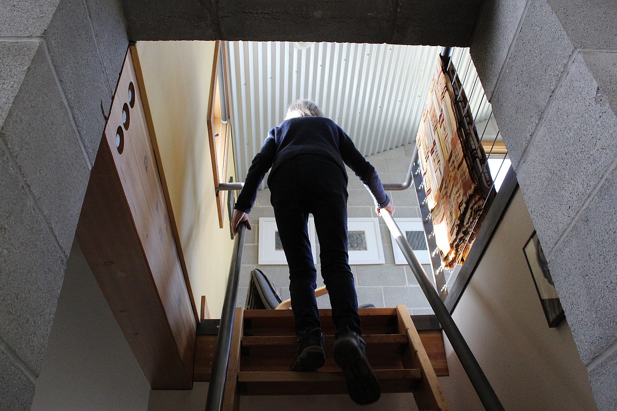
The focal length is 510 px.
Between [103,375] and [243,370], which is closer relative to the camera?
[243,370]

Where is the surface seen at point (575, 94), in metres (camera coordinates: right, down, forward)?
(0.50, -0.21, 0.96)

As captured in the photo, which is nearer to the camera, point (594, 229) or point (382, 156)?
point (594, 229)

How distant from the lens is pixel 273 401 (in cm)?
223

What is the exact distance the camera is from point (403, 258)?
496 centimetres

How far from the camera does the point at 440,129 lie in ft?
8.35

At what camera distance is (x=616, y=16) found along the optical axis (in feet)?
3.37

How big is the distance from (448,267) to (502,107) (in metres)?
1.39

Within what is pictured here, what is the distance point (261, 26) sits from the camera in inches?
53.0

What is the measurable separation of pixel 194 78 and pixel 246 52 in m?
1.64

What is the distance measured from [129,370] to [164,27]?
1.92m

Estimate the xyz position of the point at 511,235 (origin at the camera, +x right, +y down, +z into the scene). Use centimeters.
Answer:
(71, 10, 181)

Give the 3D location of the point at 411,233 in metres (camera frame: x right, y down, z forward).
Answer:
(1.04, 0.28, 5.20)

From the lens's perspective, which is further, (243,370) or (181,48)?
(181,48)

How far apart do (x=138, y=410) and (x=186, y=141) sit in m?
1.70

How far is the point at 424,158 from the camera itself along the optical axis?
9.54ft

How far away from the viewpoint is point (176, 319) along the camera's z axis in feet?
6.76

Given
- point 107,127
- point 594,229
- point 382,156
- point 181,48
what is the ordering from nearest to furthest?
point 594,229
point 107,127
point 181,48
point 382,156

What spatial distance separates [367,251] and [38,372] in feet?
13.9

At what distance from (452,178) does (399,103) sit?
2.95 m

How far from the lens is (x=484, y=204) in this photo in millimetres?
2055

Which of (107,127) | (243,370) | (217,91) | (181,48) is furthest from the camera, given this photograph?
(217,91)

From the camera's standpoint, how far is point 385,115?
5276mm
